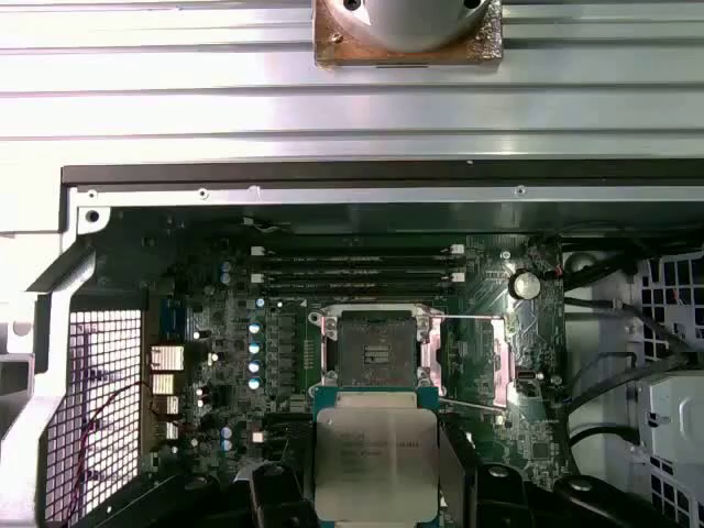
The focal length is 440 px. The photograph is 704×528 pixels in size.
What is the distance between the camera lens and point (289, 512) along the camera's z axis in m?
0.091

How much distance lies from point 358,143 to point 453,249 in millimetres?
119

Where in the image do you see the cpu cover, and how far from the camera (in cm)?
(472, 364), 32.8 cm

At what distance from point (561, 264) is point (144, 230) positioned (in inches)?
11.46

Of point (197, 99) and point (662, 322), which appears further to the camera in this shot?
point (197, 99)

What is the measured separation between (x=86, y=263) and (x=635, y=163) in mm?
252

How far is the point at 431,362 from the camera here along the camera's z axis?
320 mm

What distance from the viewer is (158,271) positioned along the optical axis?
282mm

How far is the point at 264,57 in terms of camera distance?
364 mm

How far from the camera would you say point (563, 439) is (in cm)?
32.0

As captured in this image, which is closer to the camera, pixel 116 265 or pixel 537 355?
pixel 116 265

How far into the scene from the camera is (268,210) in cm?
26.6

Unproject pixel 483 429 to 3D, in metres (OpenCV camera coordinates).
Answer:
(0.100, 0.120, 0.324)

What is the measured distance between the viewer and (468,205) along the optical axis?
0.193 metres

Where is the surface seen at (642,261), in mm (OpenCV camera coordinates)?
(226, -6, 333)

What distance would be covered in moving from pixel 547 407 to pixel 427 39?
0.983 feet

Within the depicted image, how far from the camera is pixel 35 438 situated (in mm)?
187

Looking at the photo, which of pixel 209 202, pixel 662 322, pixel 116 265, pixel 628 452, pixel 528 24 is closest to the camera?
pixel 209 202
